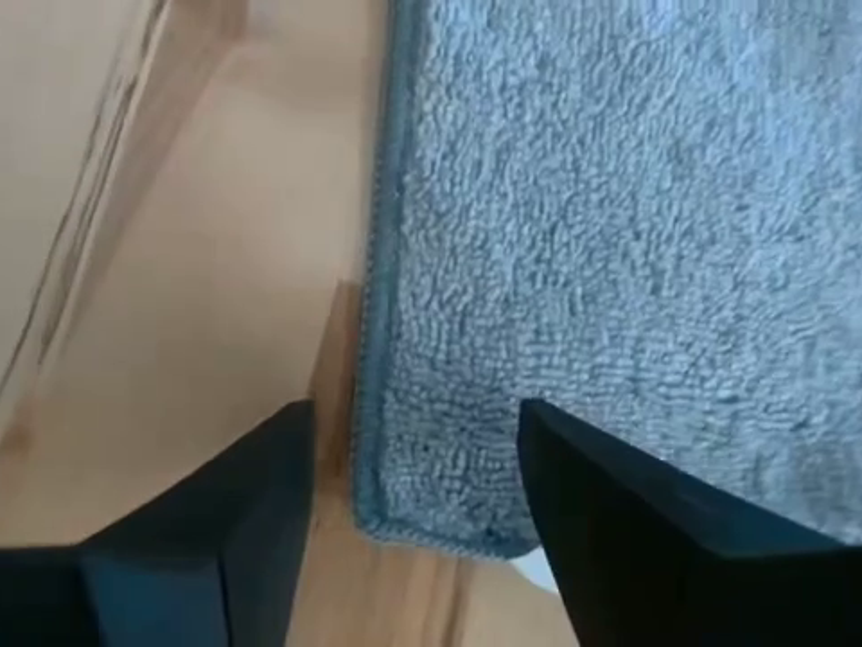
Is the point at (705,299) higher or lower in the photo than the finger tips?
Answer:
higher
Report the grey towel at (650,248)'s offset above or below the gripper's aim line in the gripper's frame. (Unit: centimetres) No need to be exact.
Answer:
up by 3 cm
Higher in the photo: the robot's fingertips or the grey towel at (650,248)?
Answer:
the grey towel at (650,248)
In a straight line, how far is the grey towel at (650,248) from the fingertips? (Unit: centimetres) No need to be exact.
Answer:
6 cm
